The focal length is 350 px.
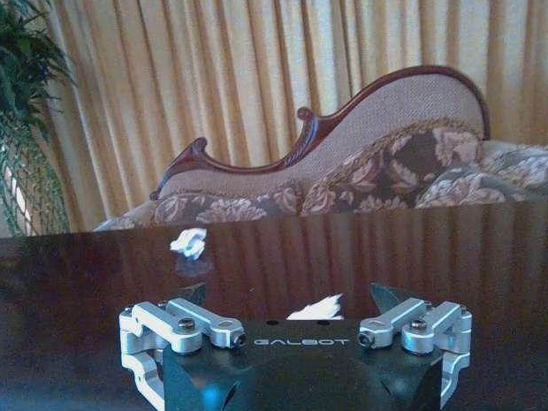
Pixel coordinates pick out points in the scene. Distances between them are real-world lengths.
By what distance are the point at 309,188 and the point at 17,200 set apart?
1715 millimetres

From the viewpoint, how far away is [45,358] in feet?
0.989

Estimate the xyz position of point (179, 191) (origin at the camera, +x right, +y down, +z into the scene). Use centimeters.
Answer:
(-45.9, -6.9, 168.8)

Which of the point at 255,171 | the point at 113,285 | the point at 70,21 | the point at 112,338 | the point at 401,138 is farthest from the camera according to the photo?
the point at 70,21

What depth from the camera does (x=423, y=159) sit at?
1336 mm

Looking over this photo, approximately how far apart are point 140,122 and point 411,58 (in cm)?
179.4

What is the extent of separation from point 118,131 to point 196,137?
57.8 centimetres

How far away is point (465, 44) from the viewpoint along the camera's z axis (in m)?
1.943

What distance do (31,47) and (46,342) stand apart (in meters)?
1.960

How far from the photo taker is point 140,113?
238.6 cm

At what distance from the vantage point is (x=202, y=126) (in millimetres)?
2316

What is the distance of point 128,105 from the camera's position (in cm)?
238.2

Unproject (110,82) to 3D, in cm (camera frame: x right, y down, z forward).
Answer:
(-111.9, -83.9, 235.3)

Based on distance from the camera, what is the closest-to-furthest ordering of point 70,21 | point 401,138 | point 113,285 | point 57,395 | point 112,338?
point 57,395, point 112,338, point 113,285, point 401,138, point 70,21

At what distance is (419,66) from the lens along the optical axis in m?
1.539

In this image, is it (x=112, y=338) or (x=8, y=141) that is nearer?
(x=112, y=338)

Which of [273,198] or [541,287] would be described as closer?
[541,287]

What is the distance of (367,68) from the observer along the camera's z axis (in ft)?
6.789

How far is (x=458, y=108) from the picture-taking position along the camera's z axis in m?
1.490

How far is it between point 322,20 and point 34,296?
202.3cm

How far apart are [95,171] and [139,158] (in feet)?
1.136

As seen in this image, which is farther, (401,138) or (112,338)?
(401,138)

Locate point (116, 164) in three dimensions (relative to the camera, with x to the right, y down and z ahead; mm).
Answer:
(-1146, -296, 2505)
